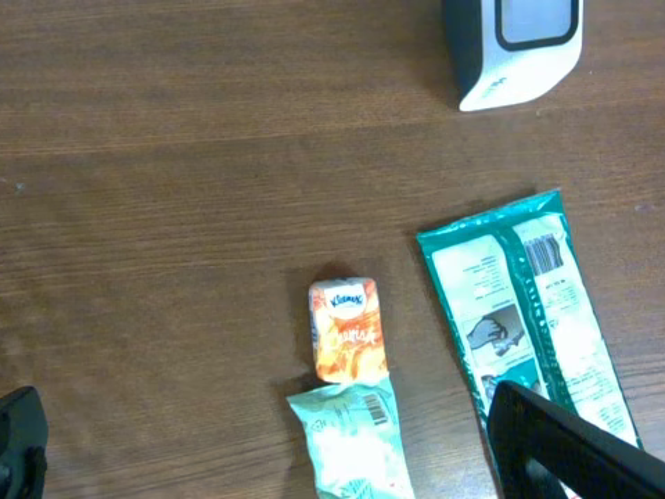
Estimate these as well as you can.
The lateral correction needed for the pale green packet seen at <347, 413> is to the right.
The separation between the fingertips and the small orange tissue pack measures 25.9 cm.
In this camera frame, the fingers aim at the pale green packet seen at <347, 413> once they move down.
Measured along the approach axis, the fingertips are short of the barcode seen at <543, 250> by 27.8 cm.
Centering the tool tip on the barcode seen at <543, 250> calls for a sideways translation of 23.7 cm to the right.
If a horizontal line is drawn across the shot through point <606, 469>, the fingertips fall above it.
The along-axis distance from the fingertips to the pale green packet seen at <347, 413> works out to 17.7 cm.
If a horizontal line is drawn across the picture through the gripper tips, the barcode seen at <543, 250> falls above it.
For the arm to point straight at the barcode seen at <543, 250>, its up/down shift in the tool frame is 9.8 cm down.
